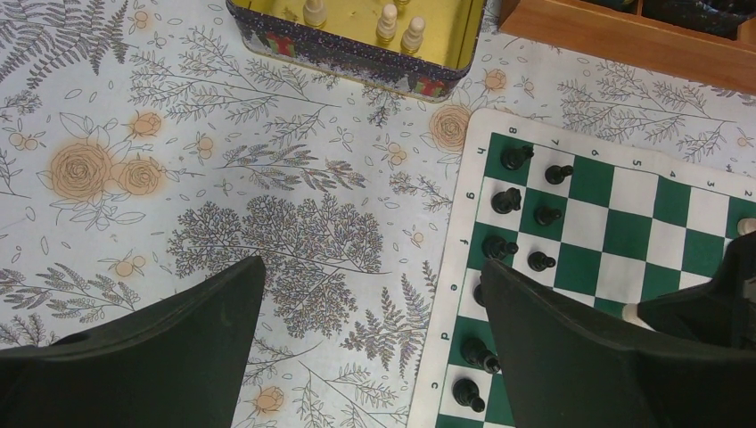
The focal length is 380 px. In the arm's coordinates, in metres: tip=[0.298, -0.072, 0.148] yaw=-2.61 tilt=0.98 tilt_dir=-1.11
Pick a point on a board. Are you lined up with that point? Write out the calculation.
Board: at (652, 207)
Going straight down, the gripper lands at: (354, 263)
Error right in the picture ≈ 0.249 m
Error up in the picture ≈ 0.047 m
Picture right, in the arm's axes = (cos(yaw), sin(yaw)) = (cos(-2.61), sin(-2.61)) = (-0.862, -0.507)
Picture up, in the arm's axes = (-sin(yaw), cos(yaw)) = (0.507, -0.862)
Move = error right * picture right + error up * picture up = 0.249 * (-0.862, -0.507) + 0.047 * (0.507, -0.862) = (-0.191, -0.167) m
New position = tip + move = (0.298, -0.072) + (-0.191, -0.167) = (0.107, -0.239) m
Length of the move = sqrt((-0.191)^2 + (-0.167)^2) = 0.254 m
Lined up (within 0.02 m)? 0.254 >= 0.02, so no
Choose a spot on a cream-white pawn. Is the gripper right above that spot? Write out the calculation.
Cream-white pawn: at (413, 33)
Going straight down, the gripper lands at: (354, 263)
Error right in the picture ≈ 0.040 m
Error up in the picture ≈ 0.170 m
Picture right, in the arm's axes = (cos(yaw), sin(yaw)) = (cos(-2.61), sin(-2.61)) = (-0.862, -0.507)
Picture up, in the arm's axes = (-sin(yaw), cos(yaw)) = (0.507, -0.862)
Move = error right * picture right + error up * picture up = 0.040 * (-0.862, -0.507) + 0.170 * (0.507, -0.862) = (0.052, -0.167) m
New position = tip + move = (0.298, -0.072) + (0.052, -0.167) = (0.350, -0.239) m
Length of the move = sqrt(0.052^2 + (-0.167)^2) = 0.175 m
Lined up (within 0.02 m)? 0.175 >= 0.02, so no
